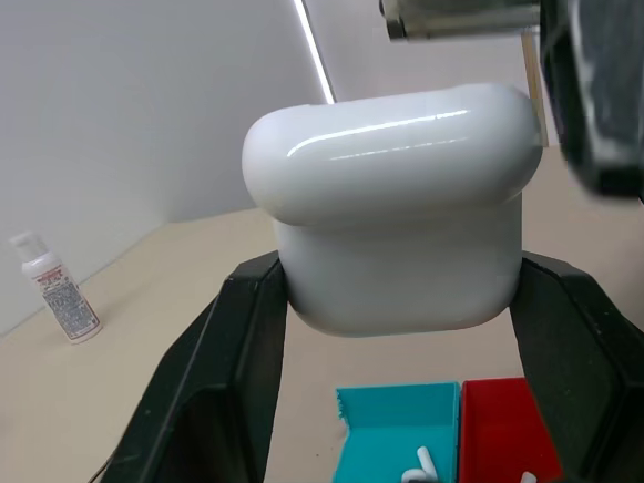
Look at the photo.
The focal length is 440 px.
Grasp planning: width of the case at pixel [394, 235]?
a) 8.4 cm
b) 4.6 cm
b) 4.6 cm
Which is more close to camera, the blue tray at pixel [381, 401] or the case at pixel [394, 235]?
a) the case
b) the blue tray
a) the case
